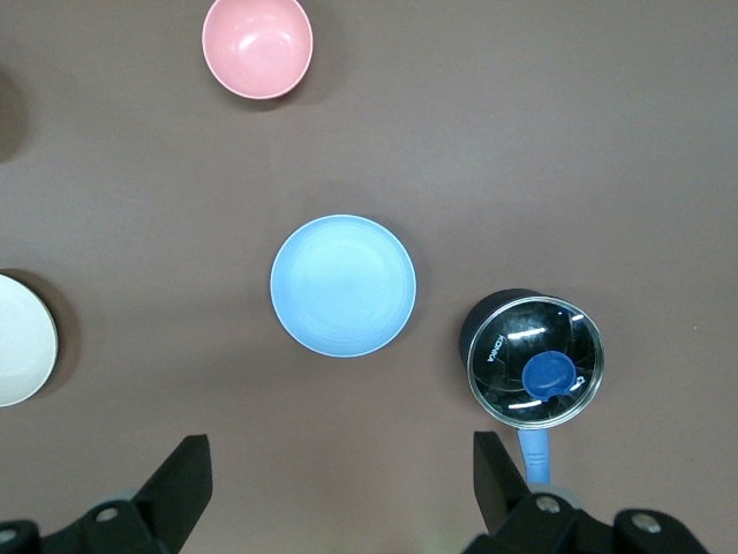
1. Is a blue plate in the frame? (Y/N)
Y
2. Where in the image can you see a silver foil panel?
No silver foil panel in view, so I can't say.
